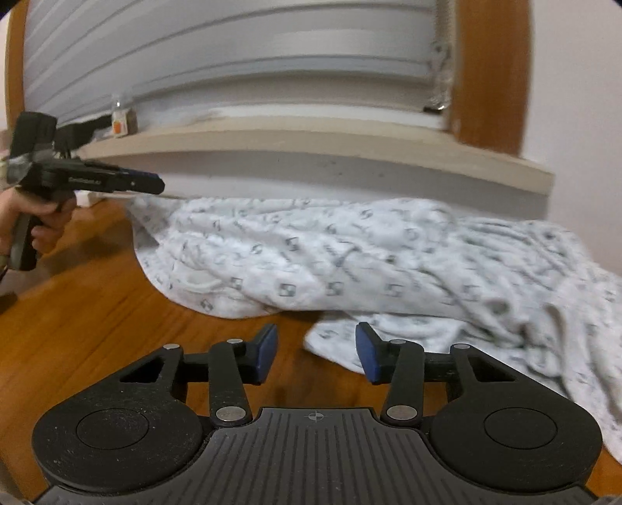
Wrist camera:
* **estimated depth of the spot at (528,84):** 8 in
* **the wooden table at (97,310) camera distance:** 8 in
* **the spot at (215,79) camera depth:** 15 in
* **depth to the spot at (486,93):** 9 in
